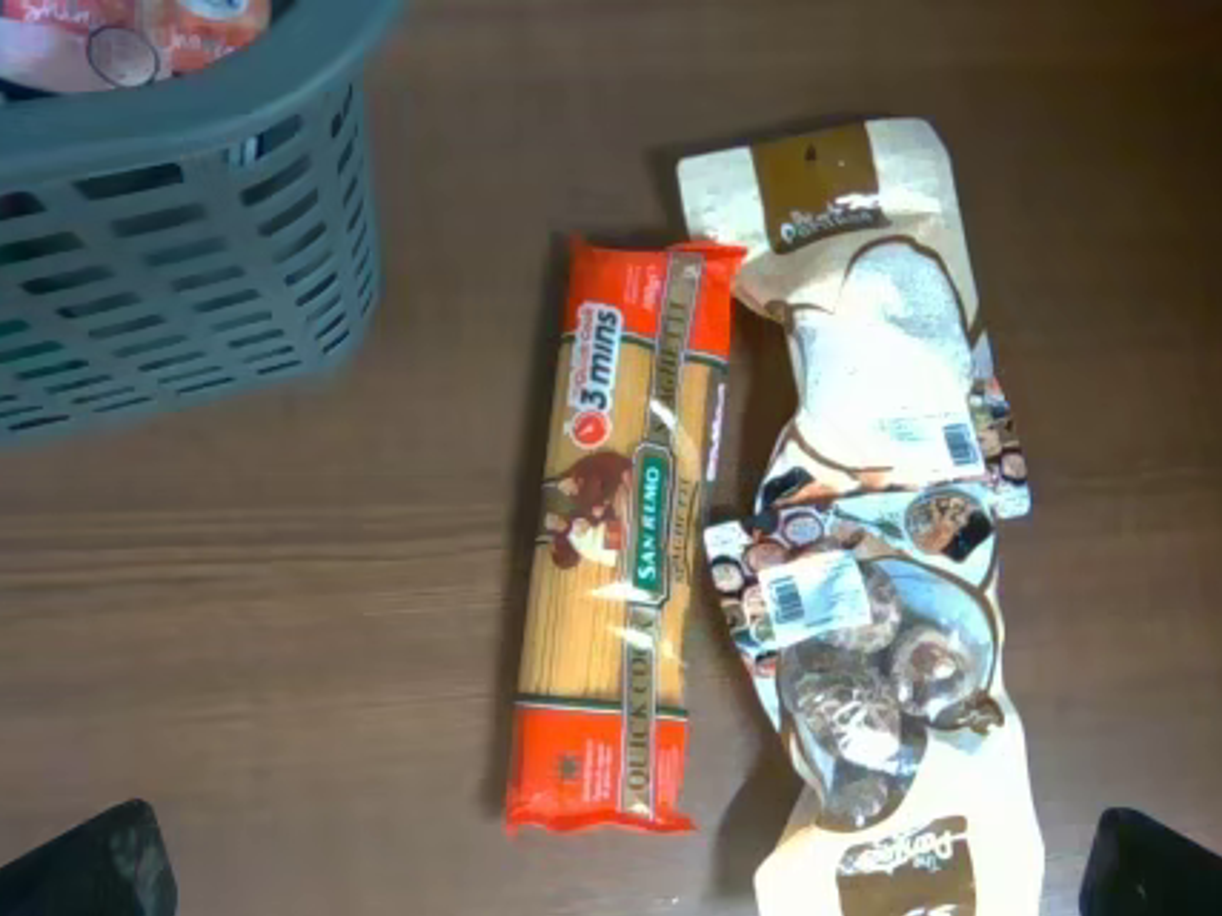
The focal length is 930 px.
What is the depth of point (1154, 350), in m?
0.544
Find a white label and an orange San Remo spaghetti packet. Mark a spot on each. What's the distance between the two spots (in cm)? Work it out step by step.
White label: pixel (814, 588), depth ≈ 46.5 cm
Orange San Remo spaghetti packet: pixel (642, 370), depth ≈ 46.4 cm
Offset across the image ≈ 13.8 cm
Depth offset = 46.5 − 46.4 = 0.1 cm
Straight-line distance = √(offset across the image² + depth offset²) = √(13.8² + 0.1²) = 13.8 cm
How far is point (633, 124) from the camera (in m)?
0.532
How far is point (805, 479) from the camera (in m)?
0.480
